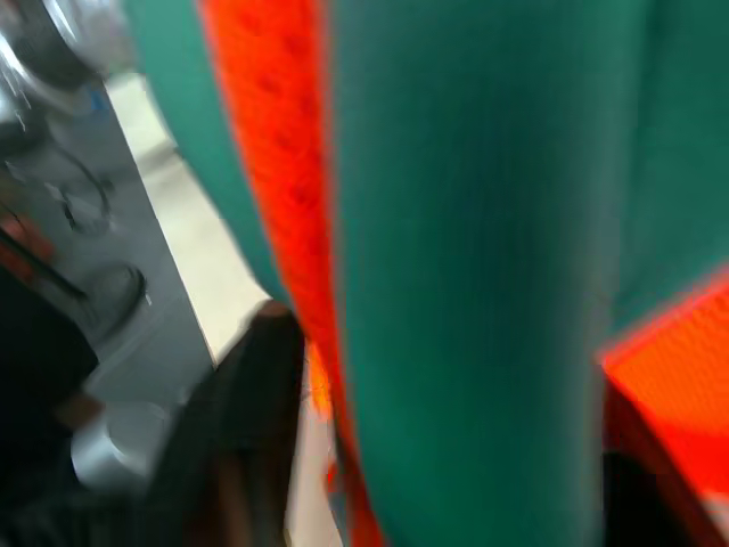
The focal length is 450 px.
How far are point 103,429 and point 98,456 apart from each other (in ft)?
0.07

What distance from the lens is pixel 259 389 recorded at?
0.220ft

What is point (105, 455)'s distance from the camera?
0.38 m

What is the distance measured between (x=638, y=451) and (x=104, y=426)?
0.44 m

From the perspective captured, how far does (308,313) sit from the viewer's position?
0.229 ft

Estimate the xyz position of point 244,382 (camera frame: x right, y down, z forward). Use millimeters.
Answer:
(-17, 16, 68)

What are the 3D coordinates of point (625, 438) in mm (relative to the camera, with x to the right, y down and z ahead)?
(40, 24, 66)

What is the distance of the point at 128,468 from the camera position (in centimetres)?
37.4

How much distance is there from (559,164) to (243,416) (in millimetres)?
53

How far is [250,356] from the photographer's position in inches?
2.84

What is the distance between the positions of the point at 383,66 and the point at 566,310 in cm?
3.8

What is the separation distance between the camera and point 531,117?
0.171 feet

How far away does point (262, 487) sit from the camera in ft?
0.20

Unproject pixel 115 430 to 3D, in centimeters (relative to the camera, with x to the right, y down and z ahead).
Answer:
(-21.5, 13.9, 39.4)

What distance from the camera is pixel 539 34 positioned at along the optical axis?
0.05 m

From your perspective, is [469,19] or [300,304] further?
[300,304]

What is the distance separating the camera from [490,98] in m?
0.05
